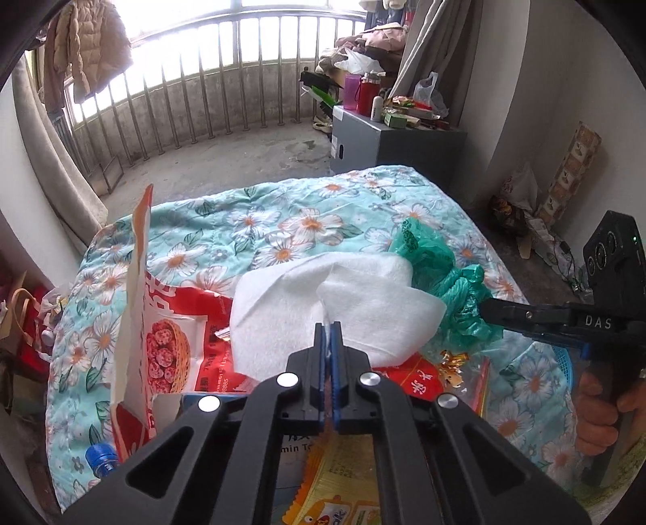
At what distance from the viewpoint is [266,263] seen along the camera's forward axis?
24.5 cm

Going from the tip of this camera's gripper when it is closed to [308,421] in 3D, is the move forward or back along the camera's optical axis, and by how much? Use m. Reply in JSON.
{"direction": "back", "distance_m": 0.066}

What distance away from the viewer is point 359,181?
0.357 m

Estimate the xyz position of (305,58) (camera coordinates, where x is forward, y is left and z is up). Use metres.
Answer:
(1.440, 0.147, 1.712)

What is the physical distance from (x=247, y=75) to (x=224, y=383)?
2.106 m

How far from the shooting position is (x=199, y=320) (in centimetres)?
19.7

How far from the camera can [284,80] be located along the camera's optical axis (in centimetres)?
155.5

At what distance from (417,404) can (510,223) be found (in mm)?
1313

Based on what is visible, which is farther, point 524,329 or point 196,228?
point 196,228

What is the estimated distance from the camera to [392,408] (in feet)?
0.205

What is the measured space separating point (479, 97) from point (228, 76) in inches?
67.90

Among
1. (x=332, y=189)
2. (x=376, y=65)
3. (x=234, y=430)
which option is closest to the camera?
(x=234, y=430)

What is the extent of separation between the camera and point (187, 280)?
23.0 centimetres

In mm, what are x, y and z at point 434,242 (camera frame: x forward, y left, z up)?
(194, -94, 25)

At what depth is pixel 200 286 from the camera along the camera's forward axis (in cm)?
22.6

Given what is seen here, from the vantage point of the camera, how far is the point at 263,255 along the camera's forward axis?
0.254 m

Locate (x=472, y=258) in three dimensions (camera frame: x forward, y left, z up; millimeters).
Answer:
(261, -179, 16)

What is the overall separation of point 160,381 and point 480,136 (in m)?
1.468

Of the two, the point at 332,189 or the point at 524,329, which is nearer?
the point at 524,329

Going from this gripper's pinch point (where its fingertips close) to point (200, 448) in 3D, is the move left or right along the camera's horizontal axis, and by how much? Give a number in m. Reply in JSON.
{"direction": "left", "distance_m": 0.031}

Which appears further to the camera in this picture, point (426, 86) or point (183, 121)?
point (183, 121)

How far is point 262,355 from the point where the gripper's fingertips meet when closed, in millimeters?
37

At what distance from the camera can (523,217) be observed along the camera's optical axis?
97.7 centimetres

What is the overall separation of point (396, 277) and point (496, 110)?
1.274 metres

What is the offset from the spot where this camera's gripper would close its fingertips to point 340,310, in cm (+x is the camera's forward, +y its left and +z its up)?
(2.0, -1.1, 1.1)

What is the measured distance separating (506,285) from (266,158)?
4.914 ft

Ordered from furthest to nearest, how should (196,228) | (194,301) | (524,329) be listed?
(196,228) > (194,301) > (524,329)
